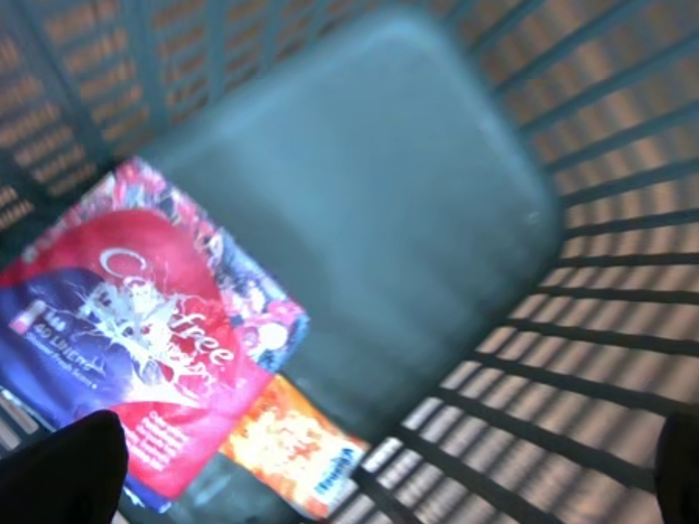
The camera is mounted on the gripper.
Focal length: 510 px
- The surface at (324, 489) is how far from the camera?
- 0.288 meters from the camera.
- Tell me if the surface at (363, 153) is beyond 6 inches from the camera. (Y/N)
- Y.
